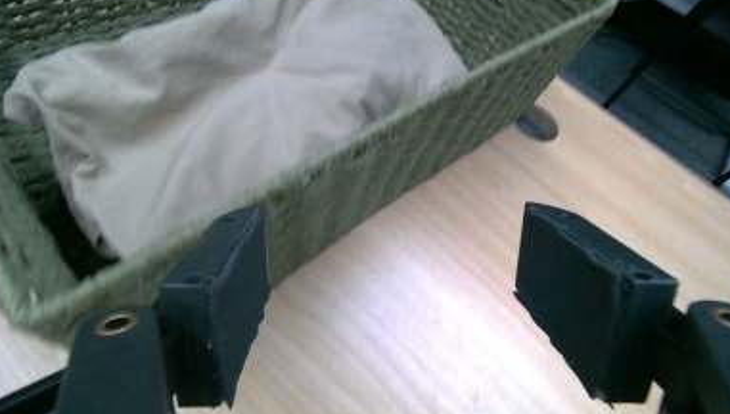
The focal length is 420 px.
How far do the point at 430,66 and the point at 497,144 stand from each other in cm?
9.6

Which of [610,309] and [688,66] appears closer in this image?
[610,309]

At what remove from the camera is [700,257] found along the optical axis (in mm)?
355

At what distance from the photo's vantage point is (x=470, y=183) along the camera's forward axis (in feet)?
1.109

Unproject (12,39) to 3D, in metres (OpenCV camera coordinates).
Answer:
(-0.254, -0.121, 0.292)

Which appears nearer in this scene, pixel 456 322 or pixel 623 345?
pixel 623 345

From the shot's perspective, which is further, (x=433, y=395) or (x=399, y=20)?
(x=399, y=20)

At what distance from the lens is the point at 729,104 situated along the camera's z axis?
1755 millimetres

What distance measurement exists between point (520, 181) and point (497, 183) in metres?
0.023

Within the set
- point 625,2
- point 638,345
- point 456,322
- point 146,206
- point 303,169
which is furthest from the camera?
point 625,2

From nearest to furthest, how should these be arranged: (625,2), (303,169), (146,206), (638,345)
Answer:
(638,345) < (303,169) < (146,206) < (625,2)

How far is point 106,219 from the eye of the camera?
0.204m

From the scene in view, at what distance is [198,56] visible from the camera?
9.35 inches

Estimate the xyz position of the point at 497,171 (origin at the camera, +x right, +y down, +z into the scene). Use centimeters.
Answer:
(11.1, -3.0, 35.2)

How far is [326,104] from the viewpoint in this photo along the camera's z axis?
0.832 feet

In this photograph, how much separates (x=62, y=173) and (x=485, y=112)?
258 mm

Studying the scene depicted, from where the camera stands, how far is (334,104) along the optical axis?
0.837 ft

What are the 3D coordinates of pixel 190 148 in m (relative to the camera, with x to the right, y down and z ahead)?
(-0.093, -0.031, 0.220)

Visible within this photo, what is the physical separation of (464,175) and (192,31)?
0.222 metres

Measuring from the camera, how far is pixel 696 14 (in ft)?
4.014

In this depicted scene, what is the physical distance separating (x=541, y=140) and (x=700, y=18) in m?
1.268

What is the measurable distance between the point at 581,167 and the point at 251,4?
1.006ft

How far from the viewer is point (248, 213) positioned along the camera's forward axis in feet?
0.303
